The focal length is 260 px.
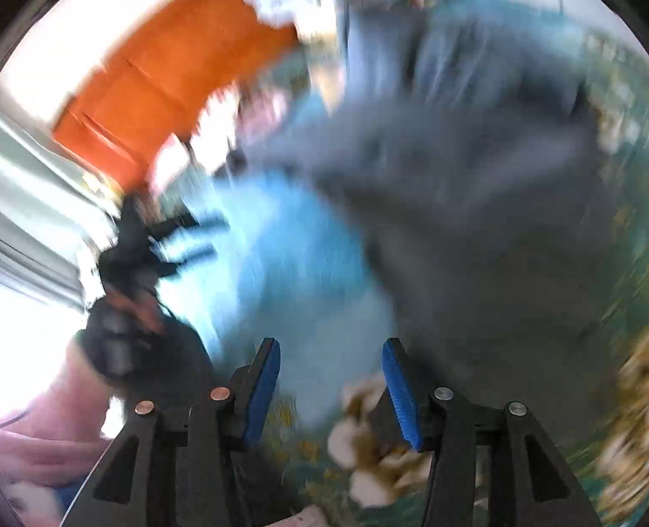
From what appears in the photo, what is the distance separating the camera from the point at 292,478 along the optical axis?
0.215m

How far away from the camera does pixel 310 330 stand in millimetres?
266

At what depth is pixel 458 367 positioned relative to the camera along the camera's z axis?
0.186 meters

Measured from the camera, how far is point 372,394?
0.715ft

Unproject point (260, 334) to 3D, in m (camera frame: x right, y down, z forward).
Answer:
(-0.076, 0.084, 0.295)

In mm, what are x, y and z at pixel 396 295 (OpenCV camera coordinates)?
(68, 30, 236)

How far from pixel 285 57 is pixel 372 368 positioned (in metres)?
1.039

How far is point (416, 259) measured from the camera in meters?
0.240

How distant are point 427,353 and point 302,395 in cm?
13.7

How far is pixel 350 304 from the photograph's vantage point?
0.255 metres

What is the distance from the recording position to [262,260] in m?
0.346

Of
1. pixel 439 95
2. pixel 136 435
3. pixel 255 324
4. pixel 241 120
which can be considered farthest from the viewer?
pixel 241 120

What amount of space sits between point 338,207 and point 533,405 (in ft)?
0.996

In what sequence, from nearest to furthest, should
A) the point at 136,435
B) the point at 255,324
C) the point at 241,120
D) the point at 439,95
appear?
1. the point at 136,435
2. the point at 439,95
3. the point at 255,324
4. the point at 241,120

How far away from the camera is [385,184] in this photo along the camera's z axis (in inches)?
11.49

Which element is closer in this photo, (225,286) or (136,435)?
(136,435)

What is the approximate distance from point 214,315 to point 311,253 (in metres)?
0.175

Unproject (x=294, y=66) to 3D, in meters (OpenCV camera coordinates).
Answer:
(-0.096, -0.631, 0.656)

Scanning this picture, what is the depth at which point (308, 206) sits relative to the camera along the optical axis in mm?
345

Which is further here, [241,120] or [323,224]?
[241,120]

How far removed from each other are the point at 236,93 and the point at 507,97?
55.7 cm

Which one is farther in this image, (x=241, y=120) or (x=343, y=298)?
(x=241, y=120)

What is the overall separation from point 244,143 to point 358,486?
2.077 feet
